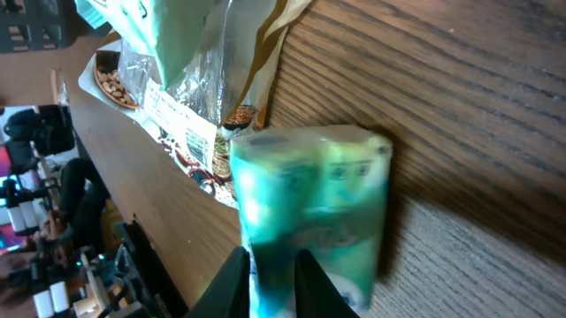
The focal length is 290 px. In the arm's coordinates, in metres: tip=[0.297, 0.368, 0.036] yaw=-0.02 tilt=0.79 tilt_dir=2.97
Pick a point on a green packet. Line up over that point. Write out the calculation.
Green packet: at (311, 171)
Spot straight below the gripper: (279, 262)
Offset right in the picture ≈ 0.002 m
Offset up in the picture ≈ 0.030 m
Picture right, in the arm's axes = (cos(yaw), sin(yaw)) = (cos(-0.02), sin(-0.02)) = (1.000, -0.020)
Picture up, in the arm's axes = (-sin(yaw), cos(yaw)) = (0.020, 1.000)
Move = offset right × picture right + offset up × picture up = 0.002 × (1.000, -0.020) + 0.030 × (0.020, 1.000) = (0.003, 0.030) m
Goal = tip + move = (0.297, 0.368) + (0.003, 0.030) = (0.300, 0.398) m
Length of the move = √(0.003² + 0.030²) = 0.030 m
Lined up before moving (within 0.02 m)? 0.030 ≥ 0.02, so no
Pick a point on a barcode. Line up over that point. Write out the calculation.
Barcode: at (197, 144)
Spot straight below the gripper: (279, 262)
Offset right in the picture ≈ -0.075 m
Offset up in the picture ≈ 0.022 m
Picture right, in the arm's axes = (cos(yaw), sin(yaw)) = (cos(-0.02), sin(-0.02)) = (1.000, -0.020)
Picture up, in the arm's axes = (-sin(yaw), cos(yaw)) = (0.020, 1.000)
Move = offset right × picture right + offset up × picture up = -0.075 × (1.000, -0.020) + 0.022 × (0.020, 1.000) = (-0.075, 0.024) m
Goal = tip + move = (0.297, 0.368) + (-0.075, 0.024) = (0.222, 0.392) m
Length of the move = √((-0.075)² + 0.024²) = 0.079 m
Lined up before moving (within 0.02 m)? 0.079 ≥ 0.02, so no
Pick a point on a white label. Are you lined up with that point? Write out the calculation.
White label: at (173, 116)
Spot straight below the gripper: (279, 262)
Offset right in the picture ≈ -0.085 m
Offset up in the picture ≈ 0.036 m
Picture right, in the arm's axes = (cos(yaw), sin(yaw)) = (cos(-0.02), sin(-0.02)) = (1.000, -0.020)
Picture up, in the arm's axes = (-sin(yaw), cos(yaw)) = (0.020, 1.000)
Move = offset right × picture right + offset up × picture up = -0.085 × (1.000, -0.020) + 0.036 × (0.020, 1.000) = (-0.084, 0.038) m
Goal = tip + move = (0.297, 0.368) + (-0.084, 0.038) = (0.213, 0.406) m
Length of the move = √((-0.084)² + 0.038²) = 0.092 m
Lined up (within 0.02 m)? 0.092 ≥ 0.02, so no
